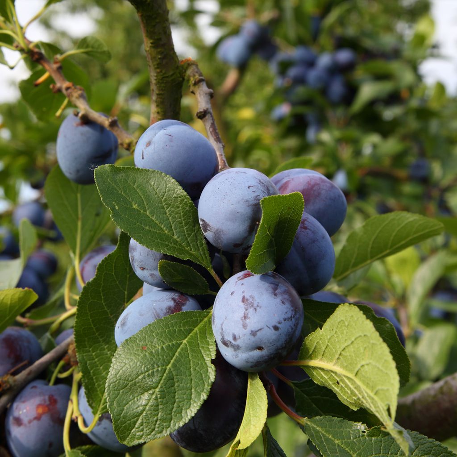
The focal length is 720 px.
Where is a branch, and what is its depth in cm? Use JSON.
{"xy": [205, 108], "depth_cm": 32.6}
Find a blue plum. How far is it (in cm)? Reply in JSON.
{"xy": [216, 411], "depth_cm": 29.2}
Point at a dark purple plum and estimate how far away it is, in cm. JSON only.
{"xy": [257, 320], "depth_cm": 26.9}
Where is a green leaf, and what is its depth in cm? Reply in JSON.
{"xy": [103, 319], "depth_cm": 32.1}
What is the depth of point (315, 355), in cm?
28.4
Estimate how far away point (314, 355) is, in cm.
28.4
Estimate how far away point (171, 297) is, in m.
0.299
